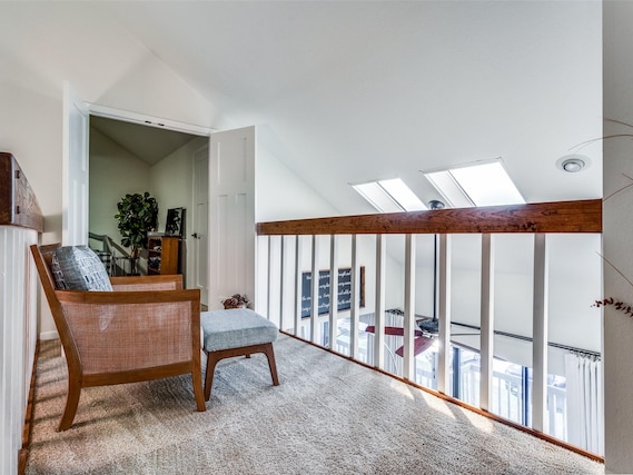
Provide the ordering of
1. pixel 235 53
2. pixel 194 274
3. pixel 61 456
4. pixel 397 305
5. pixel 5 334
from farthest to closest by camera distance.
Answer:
pixel 397 305 → pixel 194 274 → pixel 235 53 → pixel 61 456 → pixel 5 334

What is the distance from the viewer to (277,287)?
4.07 metres

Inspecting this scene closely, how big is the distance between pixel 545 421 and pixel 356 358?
3.43 ft

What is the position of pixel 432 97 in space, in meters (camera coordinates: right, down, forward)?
(0.81, -0.99, 2.39)

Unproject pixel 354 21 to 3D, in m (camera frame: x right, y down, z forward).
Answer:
(0.24, -1.35, 2.11)

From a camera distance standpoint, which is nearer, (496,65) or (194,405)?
(194,405)

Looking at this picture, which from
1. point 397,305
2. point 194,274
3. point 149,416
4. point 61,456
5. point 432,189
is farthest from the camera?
point 397,305

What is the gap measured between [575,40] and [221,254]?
296cm

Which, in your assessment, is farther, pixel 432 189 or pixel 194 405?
pixel 432 189

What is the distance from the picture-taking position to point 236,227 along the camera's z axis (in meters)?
3.14

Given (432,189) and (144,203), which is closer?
(432,189)

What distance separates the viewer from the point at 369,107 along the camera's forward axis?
2.70 m

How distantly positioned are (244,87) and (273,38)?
2.25 ft

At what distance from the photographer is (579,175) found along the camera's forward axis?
8.22 ft

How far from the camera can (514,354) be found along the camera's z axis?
13.8 ft

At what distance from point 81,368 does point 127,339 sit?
0.66 feet

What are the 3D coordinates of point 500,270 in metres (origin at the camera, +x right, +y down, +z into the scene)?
(2.26, 0.41, 4.19)

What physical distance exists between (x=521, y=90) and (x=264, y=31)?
178cm

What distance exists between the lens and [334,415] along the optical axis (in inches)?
58.0

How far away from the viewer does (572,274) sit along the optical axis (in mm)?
3581

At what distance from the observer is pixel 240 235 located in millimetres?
3088

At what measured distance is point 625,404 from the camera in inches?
39.9

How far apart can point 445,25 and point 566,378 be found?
12.8 ft
